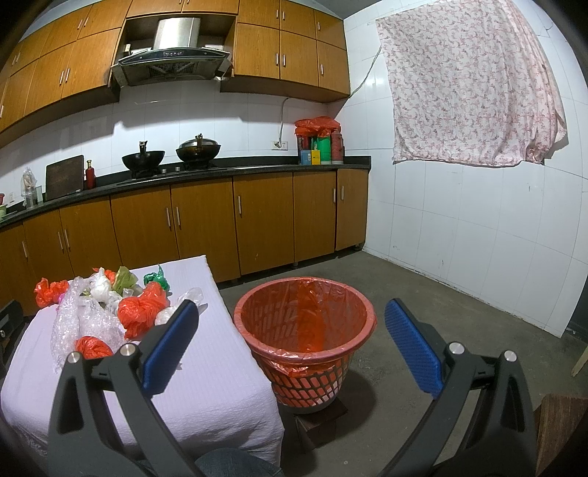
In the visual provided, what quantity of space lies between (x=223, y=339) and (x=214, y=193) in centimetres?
108.5

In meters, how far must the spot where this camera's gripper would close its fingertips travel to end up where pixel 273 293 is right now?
0.428

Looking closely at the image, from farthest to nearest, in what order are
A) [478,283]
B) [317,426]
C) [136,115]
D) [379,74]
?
1. [379,74]
2. [136,115]
3. [478,283]
4. [317,426]

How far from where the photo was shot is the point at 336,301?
1.738ft

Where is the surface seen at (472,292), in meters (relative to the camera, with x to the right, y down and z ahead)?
(1.214, 0.362, 1.133)

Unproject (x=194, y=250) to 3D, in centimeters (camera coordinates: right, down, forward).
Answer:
(-59.7, 6.7, 128.7)

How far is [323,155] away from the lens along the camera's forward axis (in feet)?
6.383

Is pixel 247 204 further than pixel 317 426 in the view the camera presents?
Yes

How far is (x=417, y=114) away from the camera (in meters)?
1.279

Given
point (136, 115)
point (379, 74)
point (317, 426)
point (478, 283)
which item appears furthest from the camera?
point (379, 74)

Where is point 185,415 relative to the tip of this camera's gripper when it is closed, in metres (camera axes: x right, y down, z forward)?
(-0.135, 0.184, 0.064)

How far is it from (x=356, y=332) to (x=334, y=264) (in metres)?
1.351

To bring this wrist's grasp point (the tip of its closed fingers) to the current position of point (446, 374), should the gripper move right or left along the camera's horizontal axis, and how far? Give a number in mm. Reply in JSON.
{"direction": "right", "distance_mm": 57}

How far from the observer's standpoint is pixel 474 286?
111.9 centimetres

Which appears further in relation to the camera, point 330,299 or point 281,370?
point 330,299

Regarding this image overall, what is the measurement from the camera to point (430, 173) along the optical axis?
1312 mm

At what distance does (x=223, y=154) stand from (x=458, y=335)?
2.077 metres

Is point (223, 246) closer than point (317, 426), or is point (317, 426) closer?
point (317, 426)

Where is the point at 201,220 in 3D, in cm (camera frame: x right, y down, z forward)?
(-54.2, -11.2, 126.4)

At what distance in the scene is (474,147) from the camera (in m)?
0.983

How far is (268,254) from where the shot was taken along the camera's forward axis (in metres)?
1.554

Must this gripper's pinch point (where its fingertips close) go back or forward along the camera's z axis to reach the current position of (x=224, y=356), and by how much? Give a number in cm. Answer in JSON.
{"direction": "forward", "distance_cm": 17.0}

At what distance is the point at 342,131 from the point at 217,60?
52.65 inches

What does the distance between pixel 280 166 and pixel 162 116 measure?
109.4 cm

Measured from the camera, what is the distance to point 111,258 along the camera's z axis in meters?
1.017

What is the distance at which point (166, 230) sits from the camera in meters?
1.166

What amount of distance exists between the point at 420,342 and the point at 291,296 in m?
0.501
